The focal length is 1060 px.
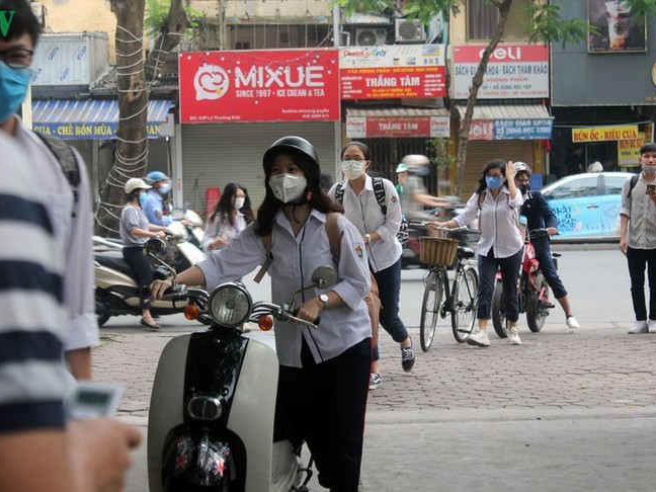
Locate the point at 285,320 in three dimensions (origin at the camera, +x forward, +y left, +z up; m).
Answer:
(4.26, 0.17, -0.30)

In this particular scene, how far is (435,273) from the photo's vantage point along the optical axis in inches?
404

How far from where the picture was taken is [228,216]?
12138mm

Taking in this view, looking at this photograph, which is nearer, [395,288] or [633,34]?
[395,288]

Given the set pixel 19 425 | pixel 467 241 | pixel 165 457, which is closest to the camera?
pixel 19 425

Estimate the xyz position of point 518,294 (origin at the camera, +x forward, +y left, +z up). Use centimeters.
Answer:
(1122, -202, -51)

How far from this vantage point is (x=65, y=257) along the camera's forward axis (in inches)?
99.3

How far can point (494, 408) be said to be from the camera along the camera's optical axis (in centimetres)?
746

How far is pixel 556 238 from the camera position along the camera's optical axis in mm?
22438

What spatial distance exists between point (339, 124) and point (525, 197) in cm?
1730

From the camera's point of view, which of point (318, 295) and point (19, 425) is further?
point (318, 295)

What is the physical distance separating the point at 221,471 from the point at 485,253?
6.79 meters

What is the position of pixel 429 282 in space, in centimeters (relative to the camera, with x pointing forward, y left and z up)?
(1015, -97, -35)

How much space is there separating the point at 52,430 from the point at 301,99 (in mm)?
26347

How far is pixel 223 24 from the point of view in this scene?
27944 millimetres

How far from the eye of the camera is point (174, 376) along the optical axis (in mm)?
4119

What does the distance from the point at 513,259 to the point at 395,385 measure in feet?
8.20

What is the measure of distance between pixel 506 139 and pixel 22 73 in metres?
26.4

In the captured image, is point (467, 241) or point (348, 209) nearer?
point (348, 209)

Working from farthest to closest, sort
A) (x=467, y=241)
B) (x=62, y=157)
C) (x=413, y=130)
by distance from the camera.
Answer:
1. (x=413, y=130)
2. (x=467, y=241)
3. (x=62, y=157)

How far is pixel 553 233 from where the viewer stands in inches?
443

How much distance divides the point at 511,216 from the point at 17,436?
9.35 m

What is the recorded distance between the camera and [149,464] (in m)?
4.15
